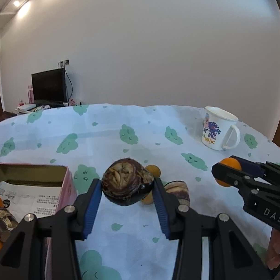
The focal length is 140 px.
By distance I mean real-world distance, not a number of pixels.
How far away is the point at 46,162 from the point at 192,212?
10.34 inches

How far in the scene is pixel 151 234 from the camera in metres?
0.14

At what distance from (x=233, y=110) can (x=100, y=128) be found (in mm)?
1252

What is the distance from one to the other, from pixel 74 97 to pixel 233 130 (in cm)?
173.9

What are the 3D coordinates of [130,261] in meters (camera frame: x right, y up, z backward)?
(-0.007, -0.126, -0.106)

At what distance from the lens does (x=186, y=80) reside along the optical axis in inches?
44.50

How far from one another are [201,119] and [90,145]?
1.143 feet

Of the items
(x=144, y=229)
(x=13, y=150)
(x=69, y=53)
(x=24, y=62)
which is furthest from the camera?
(x=24, y=62)

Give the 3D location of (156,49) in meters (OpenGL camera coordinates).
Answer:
(0.170, 0.822, -1.082)

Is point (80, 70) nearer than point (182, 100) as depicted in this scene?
No

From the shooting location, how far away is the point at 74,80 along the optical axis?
4.826ft

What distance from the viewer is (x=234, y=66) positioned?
0.91m

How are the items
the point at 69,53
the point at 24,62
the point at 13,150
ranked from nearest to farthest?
the point at 13,150
the point at 69,53
the point at 24,62

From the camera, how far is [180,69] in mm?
1102

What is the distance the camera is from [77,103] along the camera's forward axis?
1.50 m

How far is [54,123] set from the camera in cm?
30.1

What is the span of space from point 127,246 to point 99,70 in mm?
1541

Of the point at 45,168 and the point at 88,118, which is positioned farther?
the point at 88,118

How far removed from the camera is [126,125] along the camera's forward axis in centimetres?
35.8

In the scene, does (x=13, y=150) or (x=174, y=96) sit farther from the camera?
(x=174, y=96)

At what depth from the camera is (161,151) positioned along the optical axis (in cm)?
30.5

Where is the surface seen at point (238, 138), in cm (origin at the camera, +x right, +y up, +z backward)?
(24.2, 0.8, -28.4)

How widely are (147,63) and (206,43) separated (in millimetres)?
594
